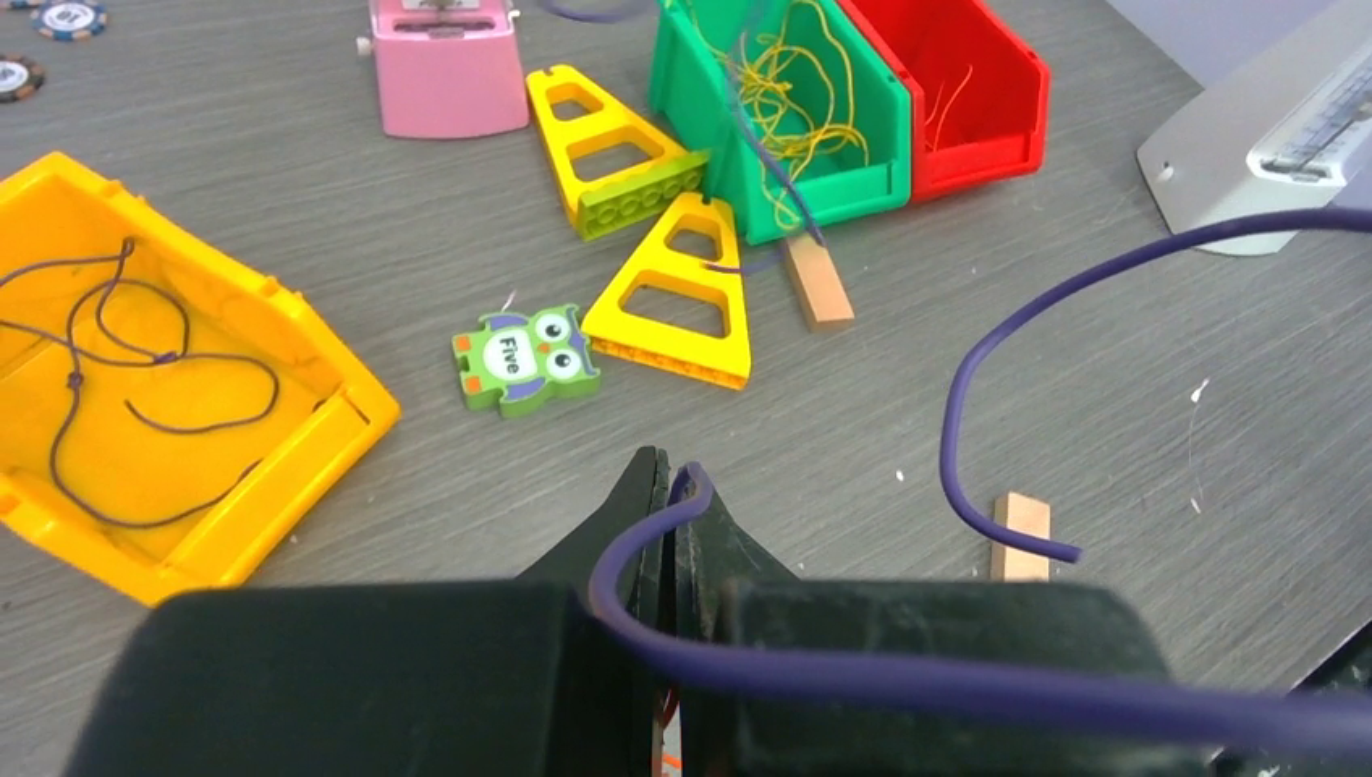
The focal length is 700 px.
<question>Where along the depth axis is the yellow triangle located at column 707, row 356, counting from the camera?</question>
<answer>Roughly 38.5 centimetres.</answer>
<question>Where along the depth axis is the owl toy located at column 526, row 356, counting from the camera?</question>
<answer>Roughly 36.3 centimetres.</answer>
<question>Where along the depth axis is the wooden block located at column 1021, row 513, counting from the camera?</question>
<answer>Roughly 37.2 centimetres.</answer>
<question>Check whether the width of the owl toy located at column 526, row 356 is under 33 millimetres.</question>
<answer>No</answer>
